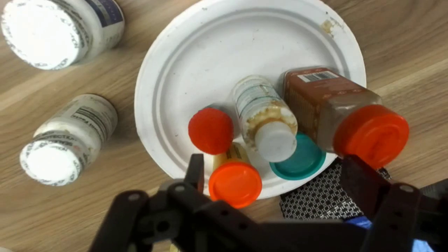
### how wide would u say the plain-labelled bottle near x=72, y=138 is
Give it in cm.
4.5 centimetres

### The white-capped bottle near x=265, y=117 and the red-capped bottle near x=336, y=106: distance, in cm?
4.5 centimetres

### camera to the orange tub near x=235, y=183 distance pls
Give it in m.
0.239 metres

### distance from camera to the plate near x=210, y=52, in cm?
23.0 centimetres

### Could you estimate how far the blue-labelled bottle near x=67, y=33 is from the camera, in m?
0.140 metres

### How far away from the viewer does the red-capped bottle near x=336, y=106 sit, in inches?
6.5 inches

